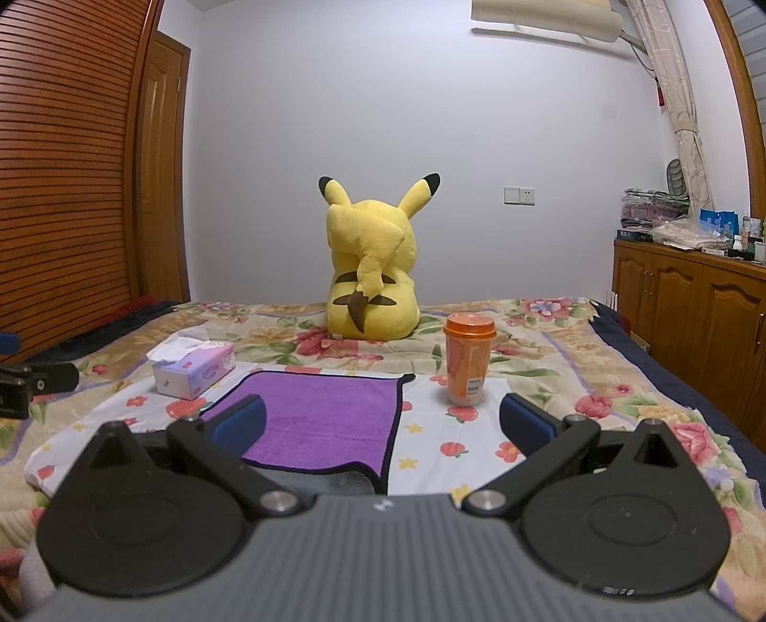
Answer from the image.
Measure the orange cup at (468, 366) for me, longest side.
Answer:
14.7 centimetres.
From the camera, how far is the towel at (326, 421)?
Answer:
48.8 centimetres.
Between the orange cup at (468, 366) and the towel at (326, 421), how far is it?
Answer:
22.3 centimetres.
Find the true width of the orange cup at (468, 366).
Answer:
6.6 centimetres.
